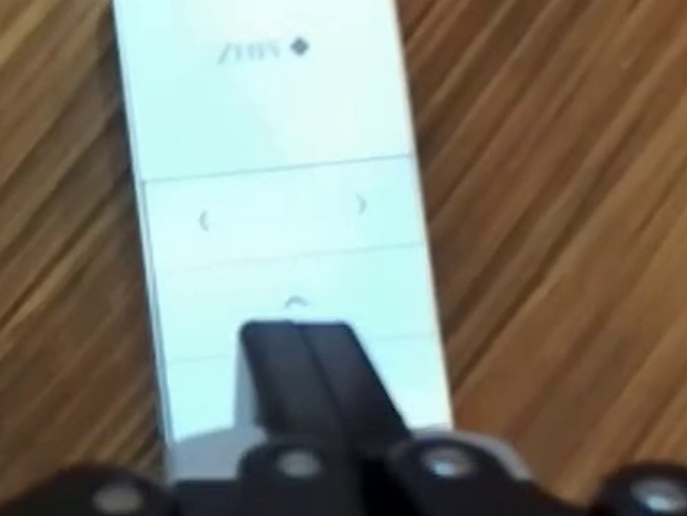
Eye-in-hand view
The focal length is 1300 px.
At what distance from the camera does pixel x=209, y=292 appear? Answer in a sentence. In camera coordinates, pixel x=209, y=292 has a depth of 197 mm.
At what distance from the camera does pixel x=670, y=101 appear? Answer in a sentence. In camera coordinates, pixel x=670, y=101 has a depth of 234 mm.
At what distance from the camera does pixel x=136, y=101 appear? Answer in a sentence. In camera coordinates, pixel x=136, y=101 has a depth of 198 mm.
